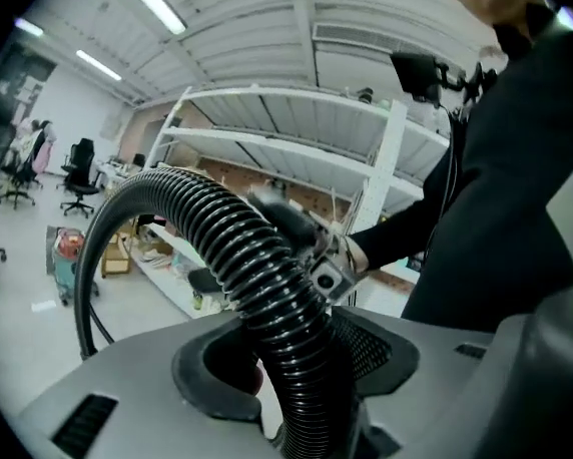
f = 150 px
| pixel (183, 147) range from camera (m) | 1.96 |
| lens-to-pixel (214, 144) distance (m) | 1.21 |
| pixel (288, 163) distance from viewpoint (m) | 1.13 |
